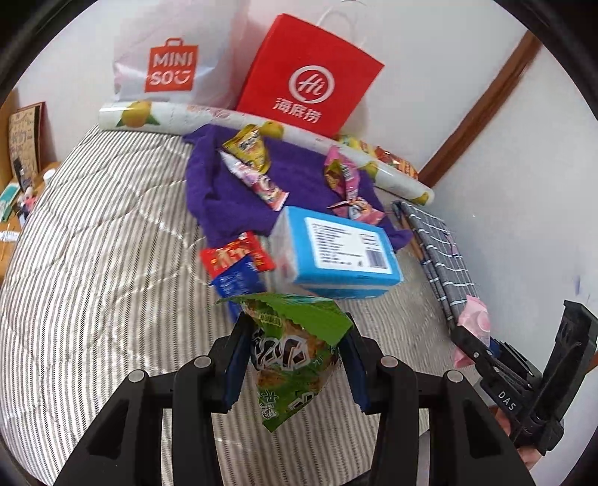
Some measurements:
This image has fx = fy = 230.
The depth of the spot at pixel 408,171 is 0.637 m.
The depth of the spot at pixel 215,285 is 0.202 m.
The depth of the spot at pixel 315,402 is 0.197 m.
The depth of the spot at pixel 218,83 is 0.298 m.
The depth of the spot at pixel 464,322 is 0.181 m.
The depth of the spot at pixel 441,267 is 0.398 m.
